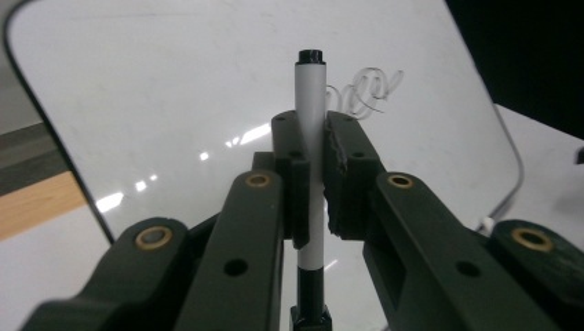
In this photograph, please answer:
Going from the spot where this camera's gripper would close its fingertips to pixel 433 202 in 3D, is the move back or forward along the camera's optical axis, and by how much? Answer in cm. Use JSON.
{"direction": "back", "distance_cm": 3.5}

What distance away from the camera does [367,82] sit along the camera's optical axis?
267 mm

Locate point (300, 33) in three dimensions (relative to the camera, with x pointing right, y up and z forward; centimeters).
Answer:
(0.7, 10.8, 24.4)

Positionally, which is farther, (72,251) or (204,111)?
(72,251)

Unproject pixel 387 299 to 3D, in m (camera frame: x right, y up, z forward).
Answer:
(0.024, -0.034, 0.075)

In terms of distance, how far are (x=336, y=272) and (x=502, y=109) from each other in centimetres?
49.0

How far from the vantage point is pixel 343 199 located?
0.292ft

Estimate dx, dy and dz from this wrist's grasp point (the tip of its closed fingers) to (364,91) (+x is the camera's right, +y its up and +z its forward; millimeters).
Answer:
(59, 60, 155)

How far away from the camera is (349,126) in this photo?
0.10 m

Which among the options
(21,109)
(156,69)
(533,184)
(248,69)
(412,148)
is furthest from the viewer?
(21,109)

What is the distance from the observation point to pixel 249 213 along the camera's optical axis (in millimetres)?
69

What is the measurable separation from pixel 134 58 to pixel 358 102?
17.2 cm

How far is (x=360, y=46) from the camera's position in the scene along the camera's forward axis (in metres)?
0.27

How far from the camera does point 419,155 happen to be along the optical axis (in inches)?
10.90

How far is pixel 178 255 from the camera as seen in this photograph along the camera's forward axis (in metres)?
0.06

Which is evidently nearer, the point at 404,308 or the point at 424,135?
the point at 404,308

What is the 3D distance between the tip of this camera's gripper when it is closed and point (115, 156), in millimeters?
121

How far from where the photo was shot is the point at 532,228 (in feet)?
0.21

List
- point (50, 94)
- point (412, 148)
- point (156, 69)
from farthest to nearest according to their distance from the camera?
point (412, 148)
point (156, 69)
point (50, 94)

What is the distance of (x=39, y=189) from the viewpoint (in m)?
0.38

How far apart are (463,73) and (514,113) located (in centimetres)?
26.7

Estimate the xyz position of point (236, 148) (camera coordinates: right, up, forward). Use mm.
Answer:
(-38, 12, 201)

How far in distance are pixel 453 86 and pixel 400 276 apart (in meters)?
0.31

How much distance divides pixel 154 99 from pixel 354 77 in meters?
0.16

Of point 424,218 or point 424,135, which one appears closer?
point 424,218

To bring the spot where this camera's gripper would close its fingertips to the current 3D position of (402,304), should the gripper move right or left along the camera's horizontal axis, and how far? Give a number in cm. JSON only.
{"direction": "right", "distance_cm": 2.0}

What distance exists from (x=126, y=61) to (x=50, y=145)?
150.0 cm
